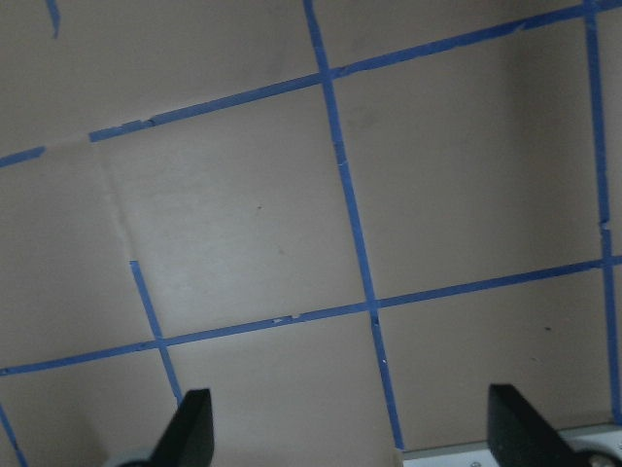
Q1. From the camera, how far is the surface at (513,451)?
a. 49.4 centimeters
b. 12.6 centimeters
c. 31.3 centimeters
d. 19.9 centimeters
A1. b.

Q2. From the camera, how far is the surface at (21,111)?
a. 46.6 centimeters
b. 73.6 centimeters
A2. a.

Q3. From the camera, how far is the surface at (82,425)?
a. 117.8 centimeters
b. 56.3 centimeters
A3. b.

Q4. From the camera, how far is the surface at (163,354)?
a. 52.5 centimeters
b. 37.3 centimeters
c. 26.4 centimeters
A4. a.

Q5. From the camera, how far is the surface at (351,191)?
a. 87.7 centimeters
b. 45.6 centimeters
A5. b.

Q6. From the camera, how far is the surface at (539,38)?
a. 69.7 centimeters
b. 40.4 centimeters
A6. b.

Q7. Is the surface at (424,438) out past 36 centimeters from the camera?
a. Yes
b. No
A7. a.

Q8. what's the real distance the surface at (539,38) to the surface at (424,438)
a. 43.6 centimeters
b. 12.8 centimeters
c. 80.5 centimeters
d. 23.6 centimeters
A8. a.

